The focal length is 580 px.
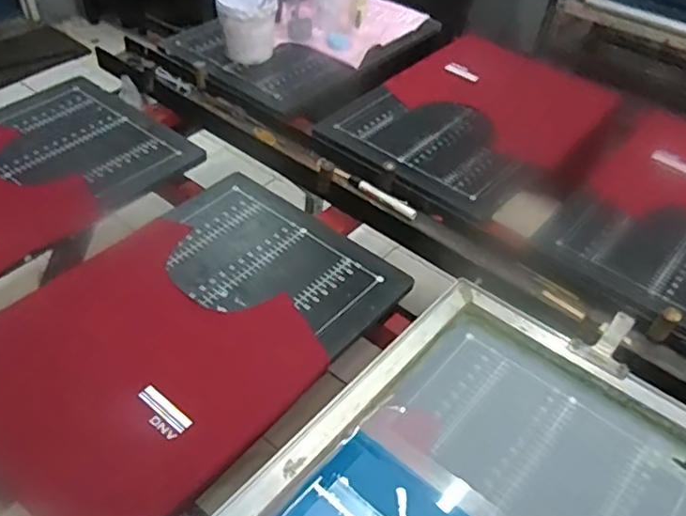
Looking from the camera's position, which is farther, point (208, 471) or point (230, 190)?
point (230, 190)

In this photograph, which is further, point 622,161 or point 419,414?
point 622,161

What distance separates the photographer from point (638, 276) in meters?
0.929

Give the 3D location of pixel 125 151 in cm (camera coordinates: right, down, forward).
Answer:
(-39.7, -18.9, 107.5)

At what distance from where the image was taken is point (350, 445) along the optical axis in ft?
2.234

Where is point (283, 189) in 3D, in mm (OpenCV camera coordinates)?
(-224, -248, 2219)

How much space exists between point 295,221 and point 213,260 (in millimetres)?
161

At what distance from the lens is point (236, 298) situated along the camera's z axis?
855 millimetres

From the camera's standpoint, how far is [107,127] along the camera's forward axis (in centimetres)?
112.7

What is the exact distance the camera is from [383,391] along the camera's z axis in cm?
72.7

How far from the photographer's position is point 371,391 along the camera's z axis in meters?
0.713

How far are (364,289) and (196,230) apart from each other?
287mm

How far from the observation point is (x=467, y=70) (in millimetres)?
1404

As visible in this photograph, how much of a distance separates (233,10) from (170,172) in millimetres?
394

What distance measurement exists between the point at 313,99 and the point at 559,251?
592 millimetres

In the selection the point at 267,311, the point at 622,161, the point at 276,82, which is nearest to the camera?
the point at 267,311

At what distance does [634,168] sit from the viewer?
1.130 metres

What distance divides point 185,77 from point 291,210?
42.7cm

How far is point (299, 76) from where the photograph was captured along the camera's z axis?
1.332 m

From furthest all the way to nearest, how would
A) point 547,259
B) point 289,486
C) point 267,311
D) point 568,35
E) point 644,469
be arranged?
point 568,35 > point 547,259 > point 267,311 > point 644,469 > point 289,486

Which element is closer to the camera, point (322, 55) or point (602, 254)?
point (602, 254)

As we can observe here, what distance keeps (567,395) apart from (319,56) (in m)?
0.933

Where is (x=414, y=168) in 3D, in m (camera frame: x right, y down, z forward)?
(0.129, -0.158, 1.104)
